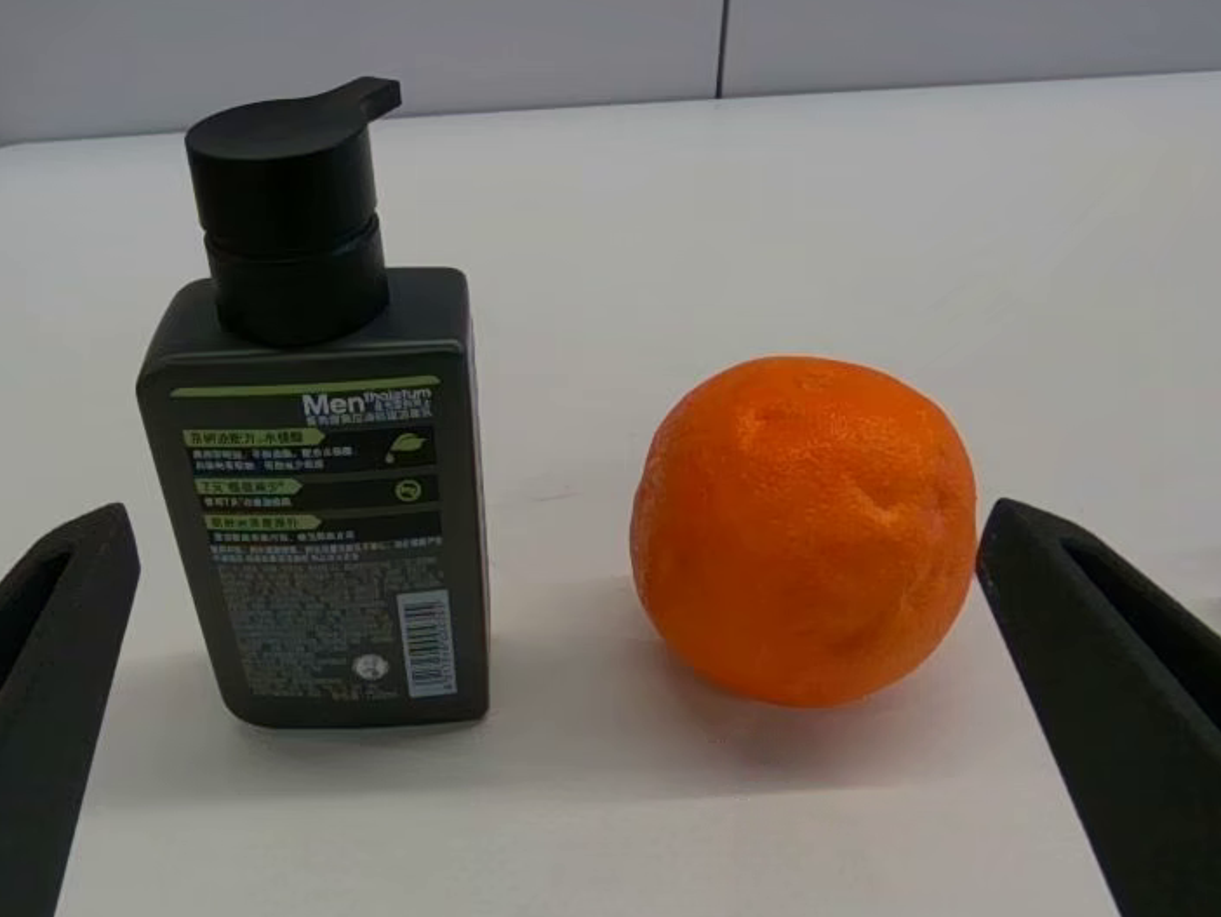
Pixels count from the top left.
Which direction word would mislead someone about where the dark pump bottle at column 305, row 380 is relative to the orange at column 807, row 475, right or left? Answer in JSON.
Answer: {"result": "right"}
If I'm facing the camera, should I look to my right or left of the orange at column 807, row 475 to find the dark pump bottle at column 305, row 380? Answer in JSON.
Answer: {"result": "right"}
